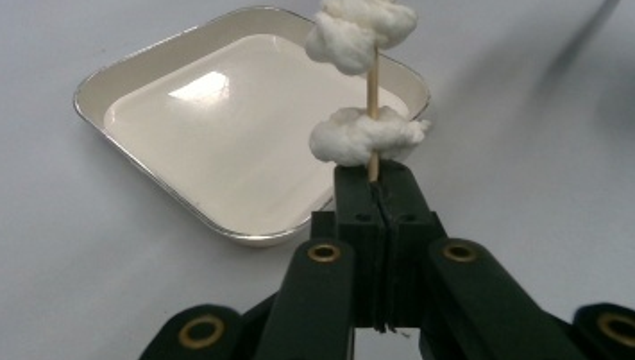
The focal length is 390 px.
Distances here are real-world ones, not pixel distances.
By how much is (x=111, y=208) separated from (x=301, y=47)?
0.526ft

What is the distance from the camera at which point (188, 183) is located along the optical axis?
18.7 centimetres

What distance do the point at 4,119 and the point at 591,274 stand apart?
300mm

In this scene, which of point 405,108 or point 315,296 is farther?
point 405,108

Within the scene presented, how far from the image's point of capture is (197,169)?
0.193 meters

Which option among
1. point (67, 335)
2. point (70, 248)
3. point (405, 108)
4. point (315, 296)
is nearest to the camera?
point (315, 296)

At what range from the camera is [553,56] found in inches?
11.29

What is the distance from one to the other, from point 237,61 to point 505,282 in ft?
0.744

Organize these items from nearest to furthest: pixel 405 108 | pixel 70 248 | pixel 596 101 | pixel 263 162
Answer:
1. pixel 70 248
2. pixel 263 162
3. pixel 405 108
4. pixel 596 101

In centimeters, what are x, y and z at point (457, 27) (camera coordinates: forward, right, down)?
(30.6, 11.3, -12.3)

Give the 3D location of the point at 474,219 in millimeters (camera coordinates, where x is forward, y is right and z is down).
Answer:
(184, 75, 19)

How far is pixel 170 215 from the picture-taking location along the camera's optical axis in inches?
6.94

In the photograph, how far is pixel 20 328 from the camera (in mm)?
142

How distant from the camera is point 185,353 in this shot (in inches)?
2.16

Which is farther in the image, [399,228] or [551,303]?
[551,303]

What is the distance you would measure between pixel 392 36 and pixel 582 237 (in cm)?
15.6

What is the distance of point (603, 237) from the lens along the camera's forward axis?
0.592 ft

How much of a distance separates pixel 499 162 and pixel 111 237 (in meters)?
0.195

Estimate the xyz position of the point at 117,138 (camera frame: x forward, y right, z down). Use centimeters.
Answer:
(20.3, -10.4, -2.1)

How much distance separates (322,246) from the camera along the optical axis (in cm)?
7.4

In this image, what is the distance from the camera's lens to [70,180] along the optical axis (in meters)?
0.186

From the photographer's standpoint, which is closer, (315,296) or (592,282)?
(315,296)

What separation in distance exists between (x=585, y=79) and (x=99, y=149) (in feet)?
1.034
